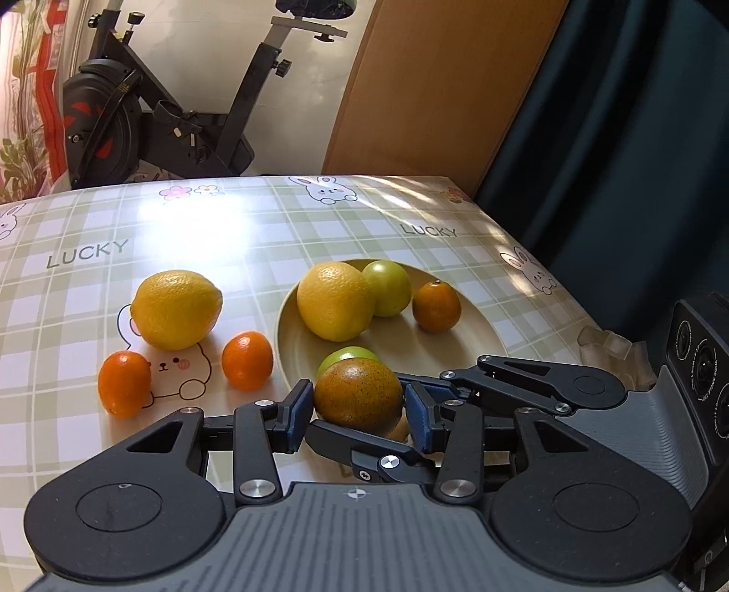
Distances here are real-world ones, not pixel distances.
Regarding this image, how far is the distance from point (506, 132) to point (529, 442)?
63.8 centimetres

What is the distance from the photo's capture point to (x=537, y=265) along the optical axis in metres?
0.470

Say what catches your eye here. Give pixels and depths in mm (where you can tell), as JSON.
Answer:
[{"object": "green checked cloth", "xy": [319, 228], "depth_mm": 366}, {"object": "lemon", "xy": [335, 301], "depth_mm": 227}, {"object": "small orange", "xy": [436, 306], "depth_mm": 276}, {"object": "wooden board", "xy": [433, 91], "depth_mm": 496}, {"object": "exercise bike", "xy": [151, 114]}, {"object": "speckled orange-brown fruit", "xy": [359, 390], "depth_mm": 137}]

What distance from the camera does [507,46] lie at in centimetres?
41.6

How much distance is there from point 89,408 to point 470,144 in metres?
0.671

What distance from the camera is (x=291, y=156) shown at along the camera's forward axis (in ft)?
3.972

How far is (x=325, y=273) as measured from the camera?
236 millimetres

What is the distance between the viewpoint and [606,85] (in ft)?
1.135

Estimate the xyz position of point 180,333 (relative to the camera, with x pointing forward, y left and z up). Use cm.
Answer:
(19.7, 11.2, -1.6)

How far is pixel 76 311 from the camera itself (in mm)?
205

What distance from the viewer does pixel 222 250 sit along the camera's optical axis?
302mm

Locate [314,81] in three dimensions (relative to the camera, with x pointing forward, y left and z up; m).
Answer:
(1.029, 0.155, 0.818)

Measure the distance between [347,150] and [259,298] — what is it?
0.430 m

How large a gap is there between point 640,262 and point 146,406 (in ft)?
1.936

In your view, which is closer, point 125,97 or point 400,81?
point 400,81

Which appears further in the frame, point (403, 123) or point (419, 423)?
point (403, 123)

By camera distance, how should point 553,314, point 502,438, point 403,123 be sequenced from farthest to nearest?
point 403,123, point 553,314, point 502,438

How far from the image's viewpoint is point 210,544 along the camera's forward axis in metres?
0.043
